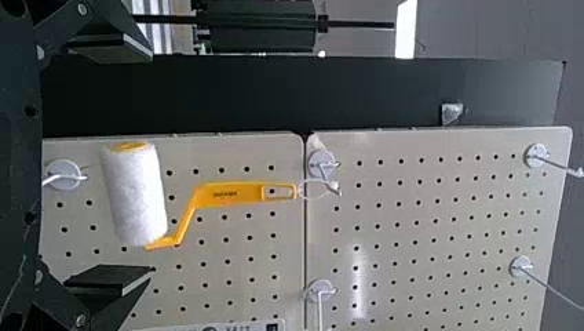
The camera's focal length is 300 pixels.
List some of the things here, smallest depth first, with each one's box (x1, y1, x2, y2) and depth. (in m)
1. yellow paint roller: [102, 142, 298, 250]; 0.228 m
2. white metal hook: [41, 159, 90, 190]; 0.310 m
3. white metal hook: [307, 149, 342, 196]; 0.364 m
4. white pegboard: [40, 134, 304, 330]; 0.375 m
5. white metal hook: [303, 279, 337, 331]; 0.397 m
6. white pegboard: [307, 127, 572, 331]; 0.414 m
7. white metal hook: [523, 143, 584, 178]; 0.424 m
8. white metal hook: [510, 255, 584, 312]; 0.454 m

